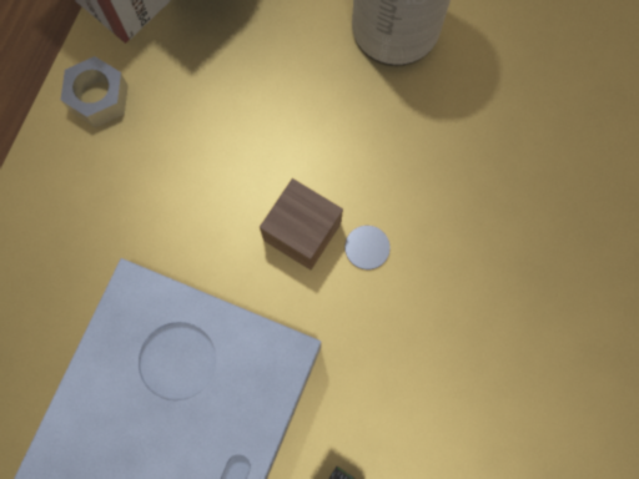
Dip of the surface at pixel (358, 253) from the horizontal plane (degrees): 0
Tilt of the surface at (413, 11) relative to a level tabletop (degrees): 90
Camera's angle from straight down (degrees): 13
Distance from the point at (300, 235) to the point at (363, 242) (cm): 5
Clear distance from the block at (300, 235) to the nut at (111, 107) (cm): 11
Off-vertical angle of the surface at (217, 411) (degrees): 90
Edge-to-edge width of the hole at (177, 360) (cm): 4
